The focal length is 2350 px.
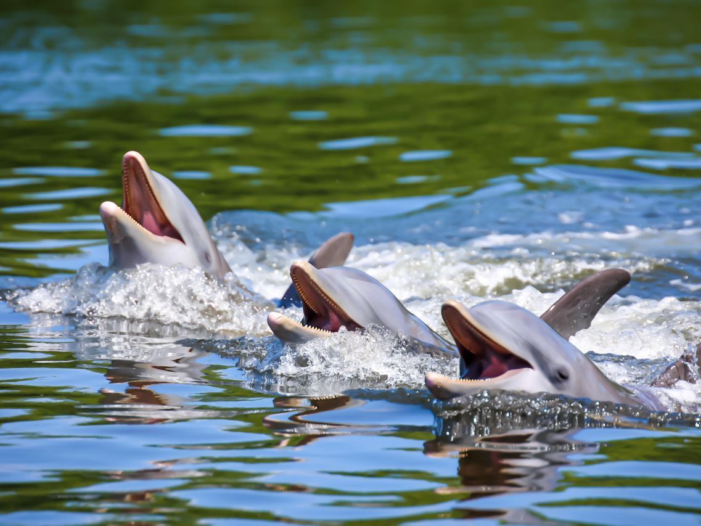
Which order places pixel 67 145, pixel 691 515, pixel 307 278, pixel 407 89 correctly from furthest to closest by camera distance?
pixel 407 89, pixel 67 145, pixel 307 278, pixel 691 515

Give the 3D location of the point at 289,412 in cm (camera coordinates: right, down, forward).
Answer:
(-33, 80, 1263)

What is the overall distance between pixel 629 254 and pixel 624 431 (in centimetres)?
1062

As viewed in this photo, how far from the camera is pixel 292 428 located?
11969mm

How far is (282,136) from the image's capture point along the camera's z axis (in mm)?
34877

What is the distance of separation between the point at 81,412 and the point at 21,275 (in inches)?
331

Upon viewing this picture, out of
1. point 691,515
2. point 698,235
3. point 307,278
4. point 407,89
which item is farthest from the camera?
point 407,89

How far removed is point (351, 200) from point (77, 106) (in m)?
12.5

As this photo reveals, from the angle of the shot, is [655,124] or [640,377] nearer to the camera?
[640,377]

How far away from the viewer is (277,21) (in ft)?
203

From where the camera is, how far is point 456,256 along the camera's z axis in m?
22.6

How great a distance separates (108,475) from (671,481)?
2509 mm

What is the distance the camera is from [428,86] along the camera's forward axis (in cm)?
4284

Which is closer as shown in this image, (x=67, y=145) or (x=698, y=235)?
(x=698, y=235)

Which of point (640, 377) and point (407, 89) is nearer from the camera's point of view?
point (640, 377)

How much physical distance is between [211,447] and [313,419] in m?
1.09

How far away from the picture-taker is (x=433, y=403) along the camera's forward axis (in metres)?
12.9

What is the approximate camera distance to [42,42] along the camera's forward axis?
53.4 metres

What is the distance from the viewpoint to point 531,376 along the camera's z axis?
12.0m

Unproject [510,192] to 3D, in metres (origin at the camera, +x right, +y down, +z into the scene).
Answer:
(1.90, -0.83, 27.87)

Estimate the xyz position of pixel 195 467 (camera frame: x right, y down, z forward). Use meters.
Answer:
(-0.70, 0.93, 10.67)

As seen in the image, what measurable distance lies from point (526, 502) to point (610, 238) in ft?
47.1

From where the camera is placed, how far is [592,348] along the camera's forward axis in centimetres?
1718
